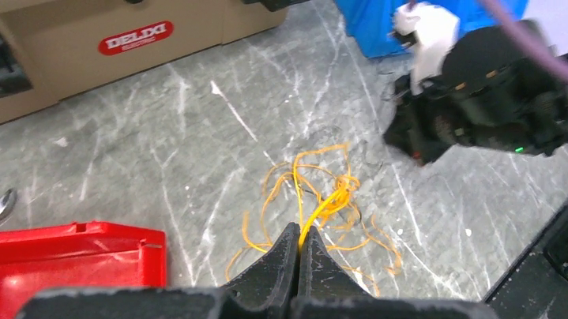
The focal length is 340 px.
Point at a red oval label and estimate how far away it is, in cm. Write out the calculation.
Location: (148, 35)
Endpoints: (99, 49), (173, 27)
Apparent size = sqrt((173 - 99)**2 + (49 - 27)**2) = 77 px
Actual size ~ 7.8 cm
Depth = focal length * actual size / apparent size = 340 * 7.8 / 77 = 34.4 cm
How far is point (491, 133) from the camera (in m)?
0.299
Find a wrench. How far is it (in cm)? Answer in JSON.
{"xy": [5, 201], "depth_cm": 32.1}
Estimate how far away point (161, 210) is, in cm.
36.4
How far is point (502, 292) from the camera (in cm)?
45.0
